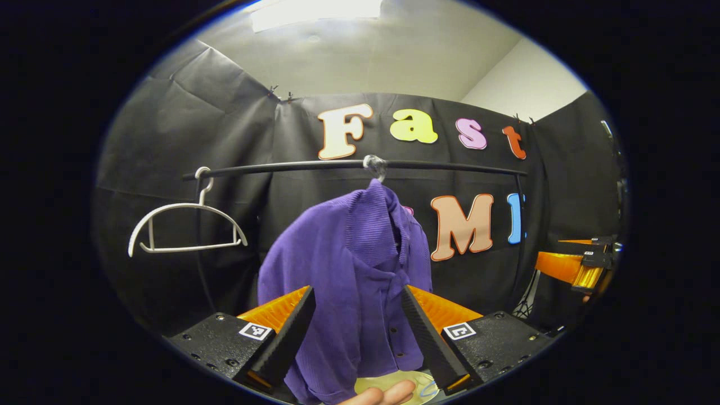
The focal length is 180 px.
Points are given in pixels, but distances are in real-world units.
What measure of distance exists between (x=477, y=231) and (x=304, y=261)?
2.245 feet

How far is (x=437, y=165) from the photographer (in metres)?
0.330

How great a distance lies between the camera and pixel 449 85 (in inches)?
61.14

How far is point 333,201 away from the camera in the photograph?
228 mm

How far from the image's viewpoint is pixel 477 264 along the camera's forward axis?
0.587 m

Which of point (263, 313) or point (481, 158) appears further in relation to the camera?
point (481, 158)

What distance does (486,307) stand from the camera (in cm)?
49.2

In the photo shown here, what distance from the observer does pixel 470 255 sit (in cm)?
59.7

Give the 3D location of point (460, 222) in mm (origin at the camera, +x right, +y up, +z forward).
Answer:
(388, -76, 606)

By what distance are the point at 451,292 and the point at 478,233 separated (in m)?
0.292

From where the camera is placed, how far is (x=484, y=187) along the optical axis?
2.100 feet

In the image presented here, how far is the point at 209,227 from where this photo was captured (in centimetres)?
39.0

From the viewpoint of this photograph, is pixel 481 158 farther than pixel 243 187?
Yes

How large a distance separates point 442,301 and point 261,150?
2.651 feet

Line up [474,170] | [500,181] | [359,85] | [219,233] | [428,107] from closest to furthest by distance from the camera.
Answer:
[474,170] < [219,233] < [500,181] < [428,107] < [359,85]

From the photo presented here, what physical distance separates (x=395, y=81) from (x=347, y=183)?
189.7 cm

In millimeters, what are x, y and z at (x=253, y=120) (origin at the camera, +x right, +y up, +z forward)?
(-460, 417, 603)

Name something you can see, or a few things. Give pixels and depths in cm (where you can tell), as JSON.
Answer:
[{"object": "thin black rail", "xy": [450, 166], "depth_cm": 33.5}, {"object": "bare white plastic hanger", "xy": [185, 227]}, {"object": "ribbed purple shirt", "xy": [348, 282], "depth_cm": 19.9}]
